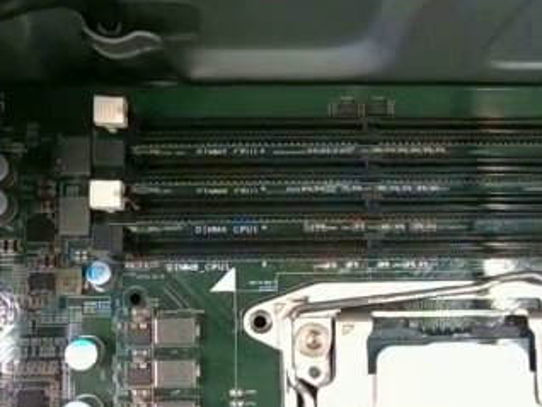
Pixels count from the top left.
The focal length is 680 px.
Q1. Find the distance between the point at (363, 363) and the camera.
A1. The depth is 6.4 inches.

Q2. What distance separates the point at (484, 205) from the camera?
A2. The camera is 7.0 inches from the point at (484, 205).

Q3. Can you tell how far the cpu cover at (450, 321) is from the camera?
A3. Somewhere near 6.7 inches.

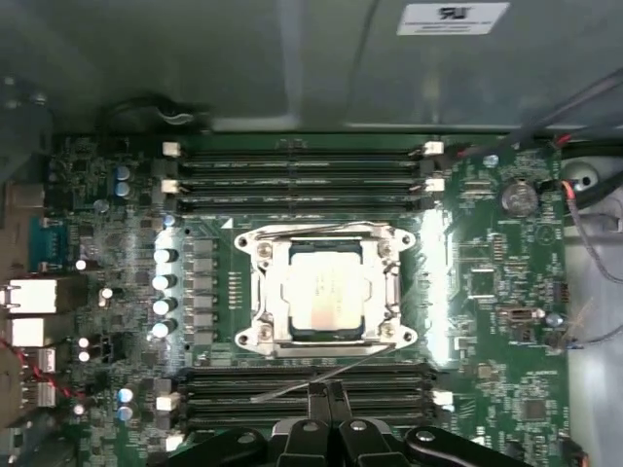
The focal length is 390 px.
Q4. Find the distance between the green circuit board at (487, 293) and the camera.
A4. The depth is 8.8 inches.

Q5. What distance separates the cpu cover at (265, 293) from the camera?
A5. The camera is 8.5 inches from the cpu cover at (265, 293).

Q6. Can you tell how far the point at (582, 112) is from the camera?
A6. Somewhere near 8.0 inches.

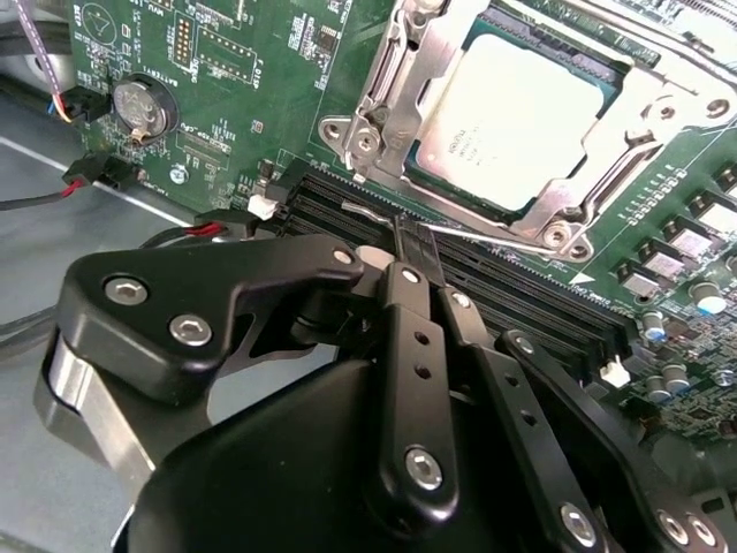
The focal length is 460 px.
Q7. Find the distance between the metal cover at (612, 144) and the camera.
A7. The depth is 5.0 inches.

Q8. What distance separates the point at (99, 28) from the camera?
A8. The camera is 5.9 inches from the point at (99, 28).

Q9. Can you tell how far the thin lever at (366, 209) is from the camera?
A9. Somewhere near 6.4 inches.

